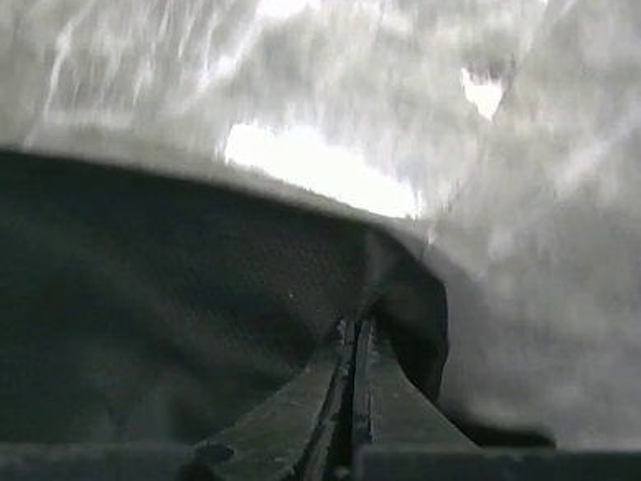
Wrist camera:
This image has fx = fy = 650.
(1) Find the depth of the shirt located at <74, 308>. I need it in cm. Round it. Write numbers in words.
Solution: Twenty centimetres
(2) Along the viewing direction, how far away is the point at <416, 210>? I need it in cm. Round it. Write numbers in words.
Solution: Sixteen centimetres
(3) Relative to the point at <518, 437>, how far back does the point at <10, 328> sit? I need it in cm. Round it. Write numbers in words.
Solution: Five centimetres
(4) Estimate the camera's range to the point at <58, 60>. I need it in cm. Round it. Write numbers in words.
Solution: Eighteen centimetres
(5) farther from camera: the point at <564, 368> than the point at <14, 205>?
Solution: No
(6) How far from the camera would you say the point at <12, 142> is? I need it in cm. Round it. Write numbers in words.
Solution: Nineteen centimetres
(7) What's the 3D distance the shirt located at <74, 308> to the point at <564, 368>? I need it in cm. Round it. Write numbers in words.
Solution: Fourteen centimetres
